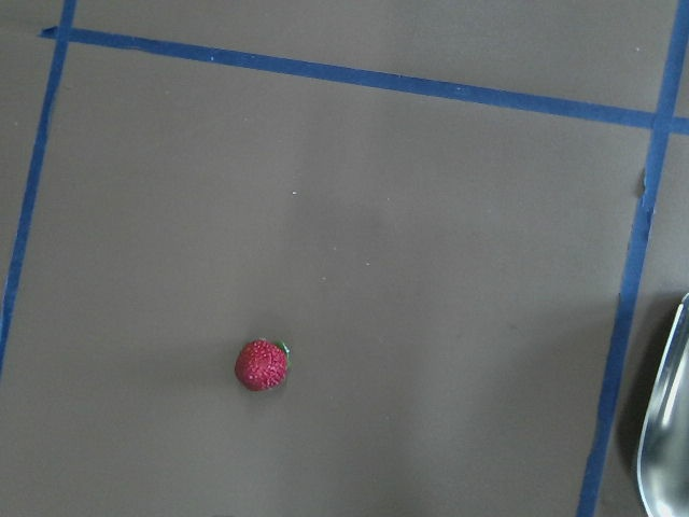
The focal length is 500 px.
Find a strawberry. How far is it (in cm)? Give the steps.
Pixel: (262, 365)
Opposite edges: (236, 364), (289, 364)
Apparent size = 289 − 236 = 53 px
Physical size ≈ 3.2 cm
Depth = focal length × physical size / apparent size = 500 × 3.2 / 53 = 30.2 cm
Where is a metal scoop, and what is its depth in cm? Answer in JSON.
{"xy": [663, 447], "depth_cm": 27.4}
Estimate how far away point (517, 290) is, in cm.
30.5
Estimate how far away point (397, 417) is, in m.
0.314
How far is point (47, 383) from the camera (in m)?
0.345
